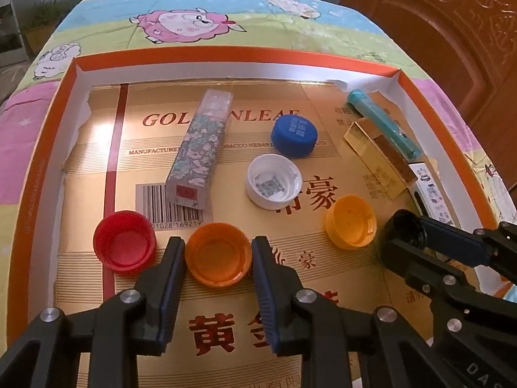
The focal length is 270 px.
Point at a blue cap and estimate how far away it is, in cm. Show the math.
Pixel: (295, 135)
Edge pixels: (272, 128), (315, 145)
Apparent span = √((315 - 272)² + (145 - 128)²) = 46 px
True span ≈ 2.9 cm
Distance from the camera = focal length · true span / apparent span = 270 · 2.9 / 46 = 17.0 cm
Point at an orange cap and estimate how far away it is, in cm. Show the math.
Pixel: (219, 253)
Edge pixels: (218, 222), (218, 287)
Apparent span = 287 - 222 = 65 px
True span ≈ 3.0 cm
Distance from the camera = focal length · true span / apparent span = 270 · 3.0 / 65 = 12.5 cm
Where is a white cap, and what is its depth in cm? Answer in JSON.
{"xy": [273, 183], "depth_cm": 14.8}
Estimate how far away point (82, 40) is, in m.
0.25
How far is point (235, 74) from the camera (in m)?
0.21
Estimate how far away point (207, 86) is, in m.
0.20
